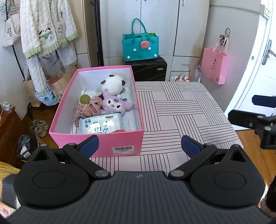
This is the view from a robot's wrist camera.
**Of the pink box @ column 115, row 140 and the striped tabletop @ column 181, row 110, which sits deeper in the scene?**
The striped tabletop.

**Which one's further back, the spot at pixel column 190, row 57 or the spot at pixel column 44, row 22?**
The spot at pixel column 190, row 57.

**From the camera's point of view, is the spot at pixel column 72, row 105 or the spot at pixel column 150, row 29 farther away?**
The spot at pixel column 150, row 29.

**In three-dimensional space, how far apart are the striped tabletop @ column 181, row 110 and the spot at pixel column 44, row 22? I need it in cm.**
About 102.0 centimeters.

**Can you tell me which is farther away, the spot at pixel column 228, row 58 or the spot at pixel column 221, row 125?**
The spot at pixel column 228, row 58.

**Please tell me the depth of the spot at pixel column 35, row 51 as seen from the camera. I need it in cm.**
About 57.1 centimeters.

